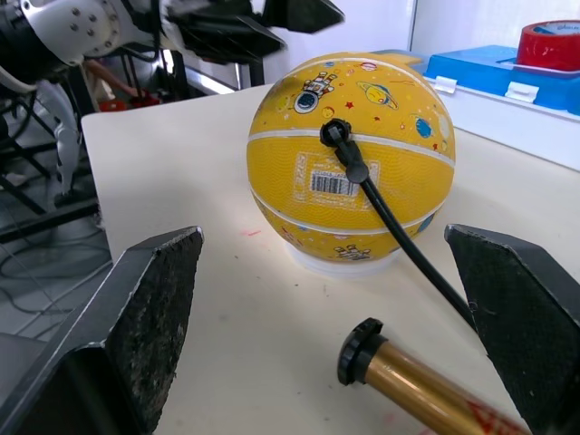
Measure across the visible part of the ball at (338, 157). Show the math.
Actual size ≈ 14.9 cm
Endpoints: (247, 157), (454, 157)
Apparent size = 454 - 247 = 207 px
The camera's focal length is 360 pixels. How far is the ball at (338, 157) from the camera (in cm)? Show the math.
Distance from the camera = focal length · actual size / apparent size = 360 · 14.9 / 207 = 25.9 cm
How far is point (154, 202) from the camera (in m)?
0.41
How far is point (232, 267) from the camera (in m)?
0.32
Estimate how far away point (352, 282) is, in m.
0.30
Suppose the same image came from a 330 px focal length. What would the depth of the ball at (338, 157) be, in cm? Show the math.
Distance from the camera = focal length · actual size / apparent size = 330 · 14.9 / 207 = 23.8 cm
